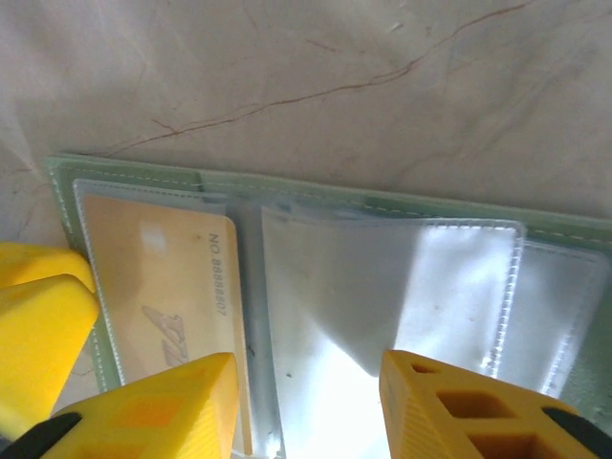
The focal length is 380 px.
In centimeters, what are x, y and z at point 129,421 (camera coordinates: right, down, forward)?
(-3.1, 3.4, 6.6)

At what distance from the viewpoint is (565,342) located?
0.254ft

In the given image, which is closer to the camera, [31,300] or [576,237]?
[576,237]

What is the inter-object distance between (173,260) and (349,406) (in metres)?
0.066

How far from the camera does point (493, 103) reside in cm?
7.1

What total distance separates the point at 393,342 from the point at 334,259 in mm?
26

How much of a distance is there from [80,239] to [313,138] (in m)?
0.092

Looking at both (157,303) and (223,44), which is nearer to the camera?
(223,44)

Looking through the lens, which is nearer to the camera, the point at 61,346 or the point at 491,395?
the point at 491,395

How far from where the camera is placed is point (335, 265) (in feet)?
0.304

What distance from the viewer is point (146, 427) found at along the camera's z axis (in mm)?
60

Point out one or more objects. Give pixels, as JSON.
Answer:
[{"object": "clear pocket", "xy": [382, 287]}]

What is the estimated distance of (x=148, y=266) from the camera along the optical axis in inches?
4.48

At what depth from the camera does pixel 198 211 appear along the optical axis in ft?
0.335

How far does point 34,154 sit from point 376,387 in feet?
0.418

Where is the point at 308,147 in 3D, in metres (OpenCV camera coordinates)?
(0.002, -0.019, 0.088)

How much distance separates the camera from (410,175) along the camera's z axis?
0.082 m

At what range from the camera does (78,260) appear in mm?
126
